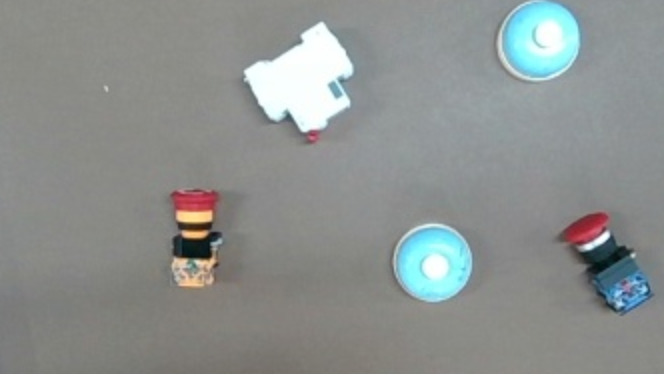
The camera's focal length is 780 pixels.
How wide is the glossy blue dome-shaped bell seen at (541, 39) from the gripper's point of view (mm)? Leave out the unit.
61
